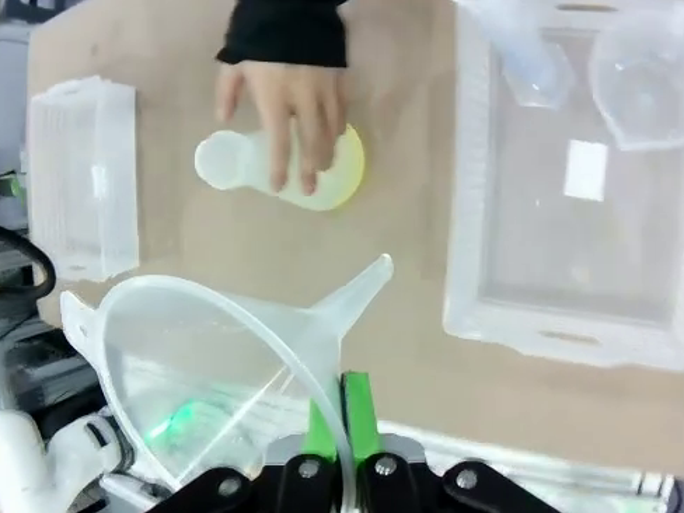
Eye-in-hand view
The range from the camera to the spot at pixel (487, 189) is 45 centimetres.
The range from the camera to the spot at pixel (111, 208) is 66 centimetres.
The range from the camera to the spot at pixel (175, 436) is 16 centimetres.
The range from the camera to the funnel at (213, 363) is 17 centimetres.
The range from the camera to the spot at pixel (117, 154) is 65 centimetres.
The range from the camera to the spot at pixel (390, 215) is 52 centimetres.
